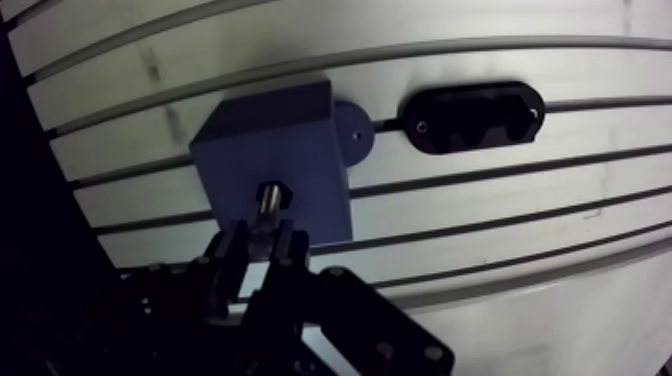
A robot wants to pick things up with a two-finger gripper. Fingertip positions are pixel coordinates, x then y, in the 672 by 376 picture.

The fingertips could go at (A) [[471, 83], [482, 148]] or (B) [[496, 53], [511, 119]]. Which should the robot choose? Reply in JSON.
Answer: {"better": "A", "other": "finger_hits_object"}

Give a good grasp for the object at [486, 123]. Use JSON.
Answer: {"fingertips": [[444, 73], [490, 158]]}

